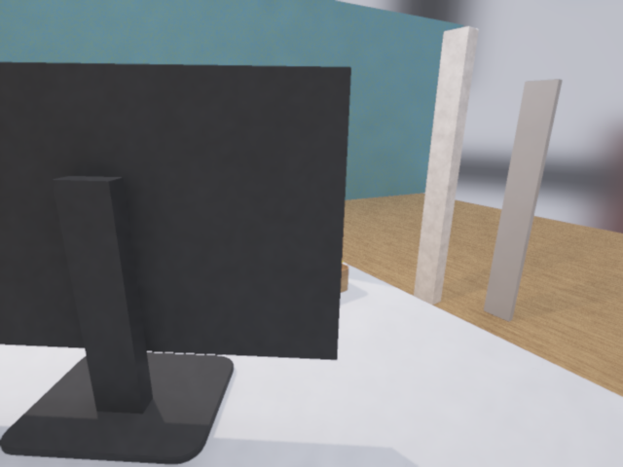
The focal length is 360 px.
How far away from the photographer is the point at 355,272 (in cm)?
84.5

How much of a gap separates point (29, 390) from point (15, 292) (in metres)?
0.15

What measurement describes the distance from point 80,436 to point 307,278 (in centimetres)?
29.6

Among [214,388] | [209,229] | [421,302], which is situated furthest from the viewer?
[421,302]

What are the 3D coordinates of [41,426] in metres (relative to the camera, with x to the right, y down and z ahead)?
(-0.298, 0.213, 0.397)

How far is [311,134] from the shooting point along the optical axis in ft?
1.12

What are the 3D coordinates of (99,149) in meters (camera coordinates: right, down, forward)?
(-0.209, -0.083, 0.355)

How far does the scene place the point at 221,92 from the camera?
33.4 centimetres

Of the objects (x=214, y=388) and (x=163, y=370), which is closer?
(x=214, y=388)

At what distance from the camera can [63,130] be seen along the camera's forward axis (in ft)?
1.15

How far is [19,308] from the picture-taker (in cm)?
41.4

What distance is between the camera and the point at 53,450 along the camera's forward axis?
14.53 inches

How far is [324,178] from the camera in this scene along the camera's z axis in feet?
1.16

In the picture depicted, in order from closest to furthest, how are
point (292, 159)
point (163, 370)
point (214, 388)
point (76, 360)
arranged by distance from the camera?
point (292, 159) < point (214, 388) < point (163, 370) < point (76, 360)

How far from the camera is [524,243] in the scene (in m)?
1.94

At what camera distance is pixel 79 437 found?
0.39m

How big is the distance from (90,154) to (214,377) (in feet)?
1.01

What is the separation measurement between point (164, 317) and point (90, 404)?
148mm

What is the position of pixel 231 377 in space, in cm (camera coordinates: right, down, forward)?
(-10.9, 19.5, 48.9)

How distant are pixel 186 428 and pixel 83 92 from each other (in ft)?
1.19

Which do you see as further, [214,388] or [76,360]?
[76,360]

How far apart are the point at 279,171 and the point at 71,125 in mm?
206

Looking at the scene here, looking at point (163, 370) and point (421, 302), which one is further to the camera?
point (421, 302)
